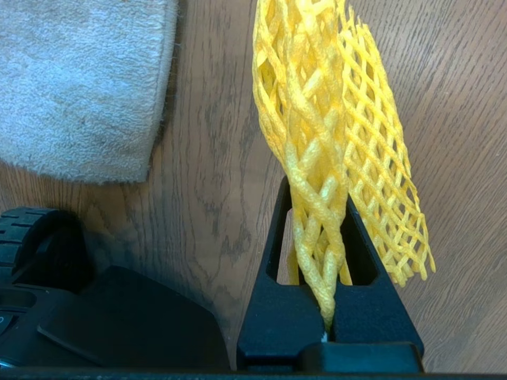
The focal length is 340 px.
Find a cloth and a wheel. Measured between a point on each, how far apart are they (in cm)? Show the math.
Cloth: pixel (57, 64), depth ≈ 37.2 cm
Wheel: pixel (10, 240), depth ≈ 38.3 cm
Gap in the image plane ≈ 20.7 cm
Depth gap = 38.3 - 37.2 = 1.1 cm
Straight-line distance = √(gap in the image plane² + depth gap²) = √(20.7² + 1.1²) = 20.7 cm
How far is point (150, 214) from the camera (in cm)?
48.0
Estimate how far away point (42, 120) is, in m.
0.390
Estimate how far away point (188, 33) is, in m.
0.366
